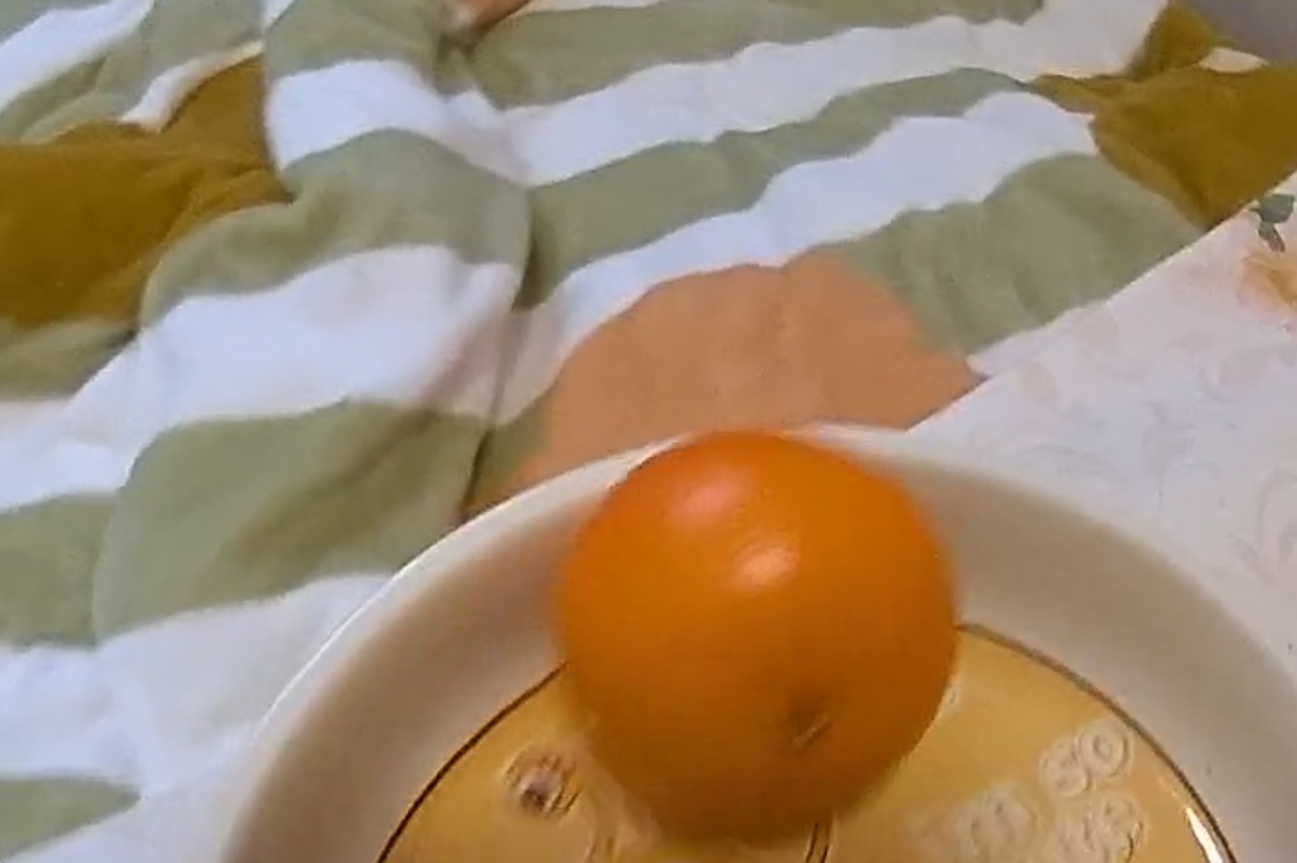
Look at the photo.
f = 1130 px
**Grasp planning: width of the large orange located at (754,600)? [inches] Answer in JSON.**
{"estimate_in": 2.2}

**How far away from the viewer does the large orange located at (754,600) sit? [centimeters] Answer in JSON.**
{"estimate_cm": 14.4}

